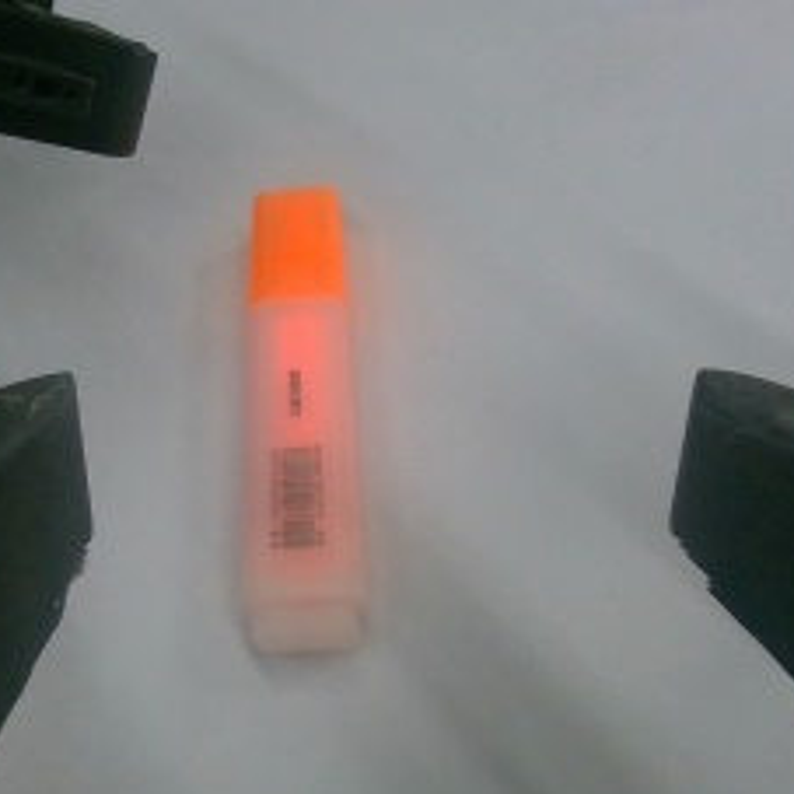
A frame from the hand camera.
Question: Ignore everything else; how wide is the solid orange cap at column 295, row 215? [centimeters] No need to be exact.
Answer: I'd say 2 centimetres.

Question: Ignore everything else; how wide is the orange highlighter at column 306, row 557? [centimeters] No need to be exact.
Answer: I'd say 2 centimetres.

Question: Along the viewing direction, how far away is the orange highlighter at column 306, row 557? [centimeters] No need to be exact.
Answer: I'd say 15 centimetres.

